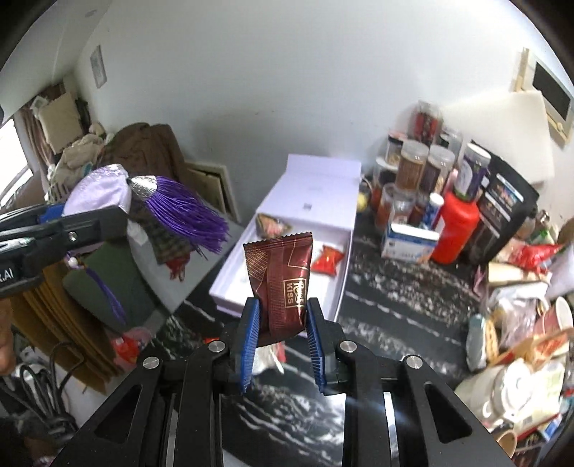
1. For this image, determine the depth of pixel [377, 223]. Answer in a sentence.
The camera is 0.512 m from pixel [377, 223].
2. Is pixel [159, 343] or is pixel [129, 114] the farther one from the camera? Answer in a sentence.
Pixel [129, 114] is the more distant one.
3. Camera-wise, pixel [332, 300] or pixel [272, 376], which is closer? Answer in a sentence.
Pixel [272, 376] is the nearer one.
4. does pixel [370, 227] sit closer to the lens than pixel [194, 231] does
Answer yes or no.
no
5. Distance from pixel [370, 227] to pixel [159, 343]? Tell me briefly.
About 0.549 m.
